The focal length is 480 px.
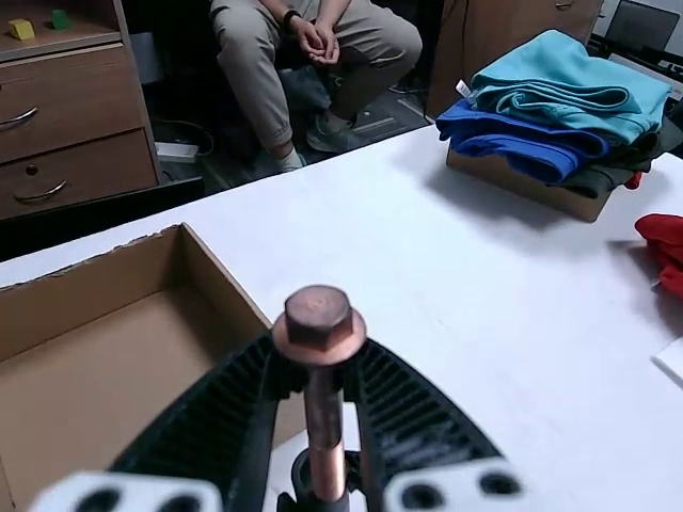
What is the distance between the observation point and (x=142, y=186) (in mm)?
1099

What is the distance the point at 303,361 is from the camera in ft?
0.328

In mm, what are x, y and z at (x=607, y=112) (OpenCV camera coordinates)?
(208, -104, 369)

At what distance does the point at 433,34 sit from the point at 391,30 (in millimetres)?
768

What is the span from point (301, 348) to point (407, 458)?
0.036 metres

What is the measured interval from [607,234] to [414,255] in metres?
0.167

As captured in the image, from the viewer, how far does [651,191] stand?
0.445 meters

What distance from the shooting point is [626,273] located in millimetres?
370

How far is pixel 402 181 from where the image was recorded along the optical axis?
433mm

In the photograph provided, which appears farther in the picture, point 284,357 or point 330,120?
point 330,120

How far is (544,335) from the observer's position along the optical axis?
0.326 meters

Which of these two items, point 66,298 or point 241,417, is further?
point 66,298

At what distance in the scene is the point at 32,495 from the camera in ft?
0.780

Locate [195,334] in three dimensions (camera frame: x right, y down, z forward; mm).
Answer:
(-87, 54, 307)

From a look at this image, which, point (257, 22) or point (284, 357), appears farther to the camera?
point (257, 22)

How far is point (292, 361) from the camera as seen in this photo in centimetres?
10.1
